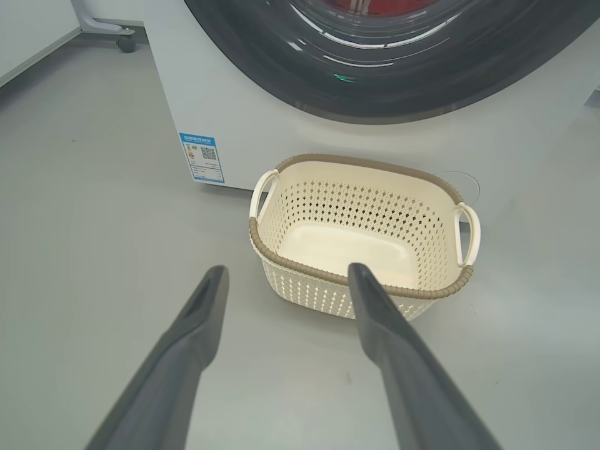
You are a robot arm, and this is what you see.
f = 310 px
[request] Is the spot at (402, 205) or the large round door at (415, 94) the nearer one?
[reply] the large round door at (415, 94)
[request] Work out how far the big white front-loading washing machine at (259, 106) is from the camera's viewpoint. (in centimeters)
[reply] The camera is 46.0 cm from the big white front-loading washing machine at (259, 106).
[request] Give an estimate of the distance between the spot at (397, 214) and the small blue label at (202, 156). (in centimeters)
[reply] That's roughly 36.0 cm.
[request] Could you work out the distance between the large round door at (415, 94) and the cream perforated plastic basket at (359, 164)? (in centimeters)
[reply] Approximately 14.1 cm.
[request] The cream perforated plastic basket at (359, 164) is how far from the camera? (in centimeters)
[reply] 49.2 cm or so.
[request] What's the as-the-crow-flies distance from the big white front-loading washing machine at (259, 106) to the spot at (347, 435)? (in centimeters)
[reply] About 46.5 cm.
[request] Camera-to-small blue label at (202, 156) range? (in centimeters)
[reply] It's roughly 55.4 cm from the lens.
